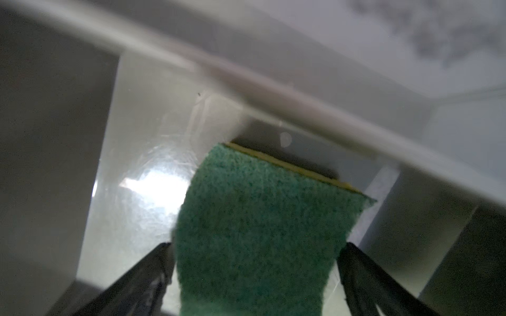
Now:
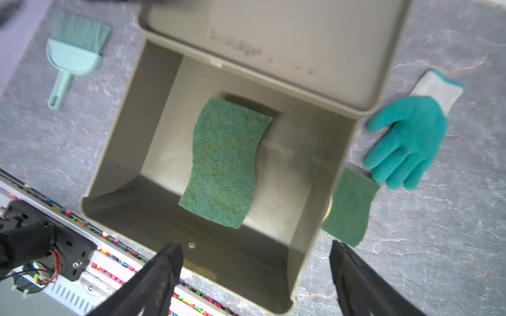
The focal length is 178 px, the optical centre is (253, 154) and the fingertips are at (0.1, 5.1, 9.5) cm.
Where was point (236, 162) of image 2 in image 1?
[287, 300]
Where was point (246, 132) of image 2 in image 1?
[311, 238]
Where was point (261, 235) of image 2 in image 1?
out of view
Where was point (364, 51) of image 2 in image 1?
out of view
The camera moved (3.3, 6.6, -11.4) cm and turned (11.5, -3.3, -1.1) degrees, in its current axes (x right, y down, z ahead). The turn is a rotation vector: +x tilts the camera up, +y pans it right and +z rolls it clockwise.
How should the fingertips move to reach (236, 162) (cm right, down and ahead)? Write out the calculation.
In image 1: (287, 300)
Lens distortion: small
With the camera's turn undone = (287, 300) rotated by (-11.5, 3.3, 1.1) degrees = (303, 377)
Disparity in y = 377 - 162 = 215 px
Pixels from centre = 377 - 154 = 223 px
Depth = (focal length * move down - pixels from centre * move ahead) / disparity = (178 * 6.6 - 223 * (-11.4)) / 215 = (1174.8 - (-2542.2)) / 215 = 3717 / 215 = 17.3 cm
Right of the camera = (x - centre x) * depth / focal length = (236 - 253) * 17.3 / 178 = -1.7 cm
Down from the camera = (y - centre y) * depth / focal length = (162 - 154) * 17.3 / 178 = 0.8 cm
Offset = (right, down, depth) - fingertips = (-1.7, 0.8, 17.3) - (0.1, 5.1, 9.5) = (-1.8, -4.3, 7.8) cm
Between the fingers? no
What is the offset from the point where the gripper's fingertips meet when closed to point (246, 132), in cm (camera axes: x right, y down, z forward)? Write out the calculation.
In image 1: (311, 238)
Lens distortion: small
With the camera's turn undone = (311, 238) rotated by (-11.5, 3.3, 1.1) degrees = (329, 291)
Disparity in y = 291 - 132 = 159 px
Pixels from centre = 291 - 154 = 137 px
Depth = (focal length * move down - pixels from centre * move ahead) / disparity = (178 * 6.6 - 137 * (-11.4)) / 159 = (1174.8 - (-1561.8)) / 159 = 2736.6 / 159 = 17.2 cm
Right of the camera = (x - centre x) * depth / focal length = (246 - 253) * 17.2 / 178 = -0.7 cm
Down from the camera = (y - centre y) * depth / focal length = (132 - 154) * 17.2 / 178 = -2.1 cm
Offset = (right, down, depth) - fingertips = (-0.7, -2.1, 17.2) - (0.1, 5.1, 9.5) = (-0.8, -7.2, 7.7) cm
Between the fingers? no
